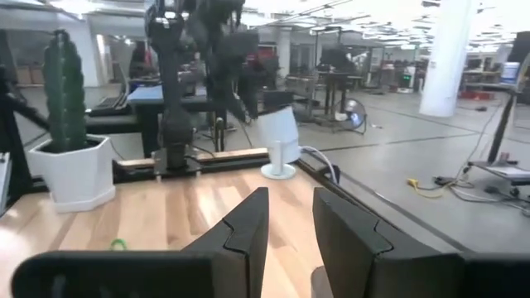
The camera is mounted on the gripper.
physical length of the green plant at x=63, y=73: 9in
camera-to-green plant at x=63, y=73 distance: 20in
